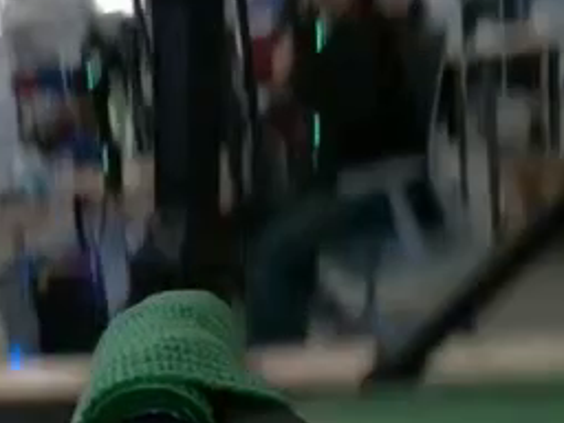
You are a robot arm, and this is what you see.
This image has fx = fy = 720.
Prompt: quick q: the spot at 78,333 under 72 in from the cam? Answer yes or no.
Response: No

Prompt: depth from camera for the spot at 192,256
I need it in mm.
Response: 518

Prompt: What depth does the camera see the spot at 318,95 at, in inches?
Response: 88.2

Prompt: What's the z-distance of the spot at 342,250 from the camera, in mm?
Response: 2346

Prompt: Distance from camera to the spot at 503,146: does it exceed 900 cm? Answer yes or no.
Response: No

